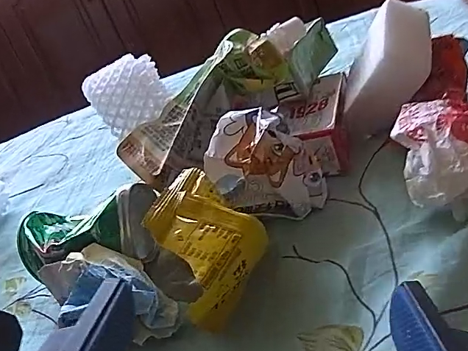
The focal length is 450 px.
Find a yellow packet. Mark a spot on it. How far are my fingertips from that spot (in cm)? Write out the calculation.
Where the fingertips would meet: at (262, 291), depth ≈ 12.9 cm
Yellow packet: at (190, 221), depth ≈ 19.6 cm
Forward = object depth − fingertip depth = 19.6 − 12.9 = 6.7 cm
Right of the fingertips ≈ -3.1 cm
Down from the fingertips ≈ -1.3 cm
Distance = √(forward² + right² + down²) = √(6.7² + (-3.1)² + (-1.3)²) = 7.5 cm
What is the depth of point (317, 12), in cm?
160.7
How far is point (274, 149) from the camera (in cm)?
22.6
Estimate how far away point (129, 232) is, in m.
0.226
